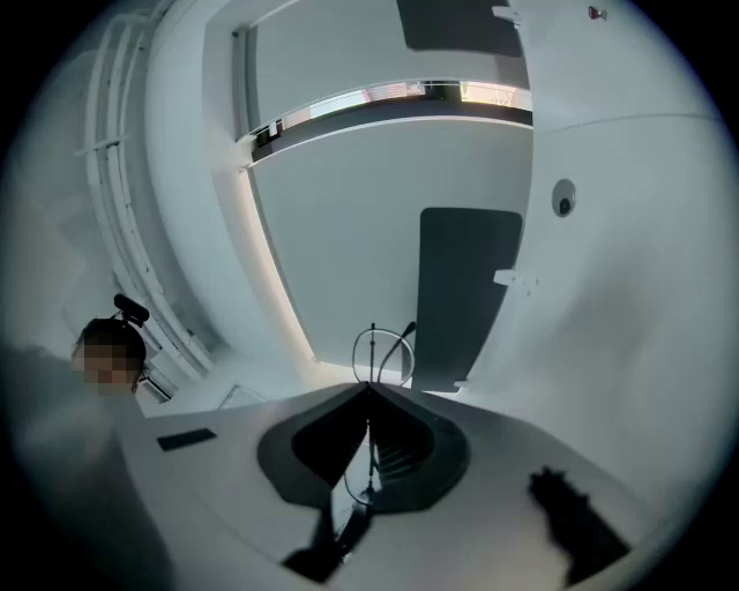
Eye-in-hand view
Input: Which is closest to the camera between the spot at pixel [241, 238] and the spot at pixel [303, 363]?
Output: The spot at pixel [241, 238].
Input: Camera distance of the spot at pixel [325, 301]? A rough figure will do.
Output: 84 cm.
Input: is the spot at pixel [512, 328] closer than 30 cm to the camera
Reply YES or NO.
Output: NO.
Input: Which has the lower depth value, the spot at pixel [448, 167] or the spot at pixel [307, 248]?
Output: The spot at pixel [448, 167].
Input: How far is the spot at pixel [504, 180] to the spot at pixel [512, 328]? A rough figure will do.
Output: 38 cm.
Input: How far into the scene is the spot at pixel [504, 180], counting from the camera? A rough figure will do.
Output: 33 cm.
Input: Let me check the distance from the spot at pixel [241, 238] to the spot at pixel [448, 167]. A rough figure will do.
Output: 82 cm.
